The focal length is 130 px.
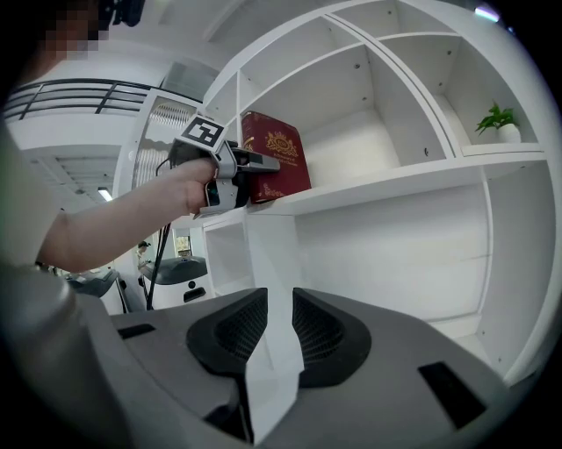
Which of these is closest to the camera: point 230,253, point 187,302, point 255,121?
point 255,121

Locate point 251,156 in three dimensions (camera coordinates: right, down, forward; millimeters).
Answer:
(-51, -118, 216)

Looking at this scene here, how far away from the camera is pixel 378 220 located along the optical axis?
1.218ft

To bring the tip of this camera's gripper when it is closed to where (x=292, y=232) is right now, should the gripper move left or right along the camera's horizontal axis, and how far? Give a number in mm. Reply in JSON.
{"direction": "right", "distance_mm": 50}

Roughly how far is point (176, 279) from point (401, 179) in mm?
1110

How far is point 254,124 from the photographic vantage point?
9.91 inches

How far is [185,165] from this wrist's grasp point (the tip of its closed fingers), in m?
0.195

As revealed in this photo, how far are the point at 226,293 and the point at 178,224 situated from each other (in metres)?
0.303

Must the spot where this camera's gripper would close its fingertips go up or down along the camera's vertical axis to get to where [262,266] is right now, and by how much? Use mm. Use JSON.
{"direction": "down", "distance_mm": 59}

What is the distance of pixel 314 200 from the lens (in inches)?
10.01

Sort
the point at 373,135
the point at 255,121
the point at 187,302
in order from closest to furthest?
the point at 255,121
the point at 373,135
the point at 187,302

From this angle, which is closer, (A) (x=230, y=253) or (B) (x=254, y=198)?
(B) (x=254, y=198)

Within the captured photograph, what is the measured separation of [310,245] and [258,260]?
264 millimetres

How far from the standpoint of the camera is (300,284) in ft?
1.517

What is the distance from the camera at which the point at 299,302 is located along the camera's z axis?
0.090 m

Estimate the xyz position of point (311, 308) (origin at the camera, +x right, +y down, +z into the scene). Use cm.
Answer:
(1.9, 5.4, 7.5)

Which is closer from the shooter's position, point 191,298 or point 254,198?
point 254,198

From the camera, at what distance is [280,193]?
0.270m

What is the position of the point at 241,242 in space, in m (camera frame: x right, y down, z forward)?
(-0.186, 0.089, 0.606)

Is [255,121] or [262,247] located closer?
[255,121]

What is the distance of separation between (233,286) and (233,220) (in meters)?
0.300

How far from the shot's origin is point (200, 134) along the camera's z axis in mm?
157

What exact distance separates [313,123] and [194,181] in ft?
1.513

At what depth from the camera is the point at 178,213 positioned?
164 mm

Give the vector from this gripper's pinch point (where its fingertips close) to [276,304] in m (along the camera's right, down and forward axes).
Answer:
(-0.006, 0.184, 0.246)

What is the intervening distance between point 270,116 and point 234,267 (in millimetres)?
609

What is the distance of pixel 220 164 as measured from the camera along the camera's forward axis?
0.172 metres
